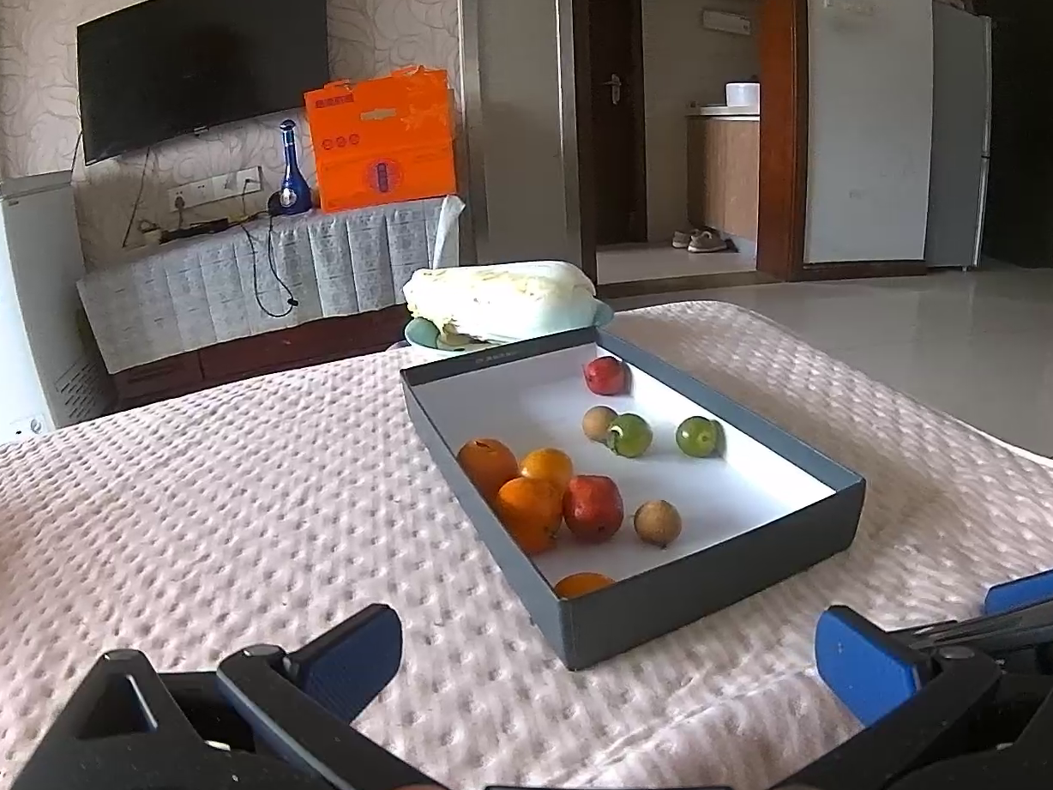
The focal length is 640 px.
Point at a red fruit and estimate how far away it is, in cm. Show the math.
Position in the image: (592, 508)
Edge pixels: (593, 475), (593, 544)
Size in pixels = 544 − 475 = 69 px
Physical size ≈ 3.7 cm
Depth = focal length × physical size ÷ size in pixels = 640 × 3.7 ÷ 69 = 34.3 cm
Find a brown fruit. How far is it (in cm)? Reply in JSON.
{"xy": [658, 521], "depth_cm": 33.6}
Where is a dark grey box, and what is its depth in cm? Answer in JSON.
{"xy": [697, 600], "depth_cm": 28.7}
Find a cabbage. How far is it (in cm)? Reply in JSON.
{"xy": [500, 301], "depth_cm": 57.9}
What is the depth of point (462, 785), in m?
0.22
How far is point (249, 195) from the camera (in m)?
1.83
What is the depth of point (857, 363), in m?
1.97
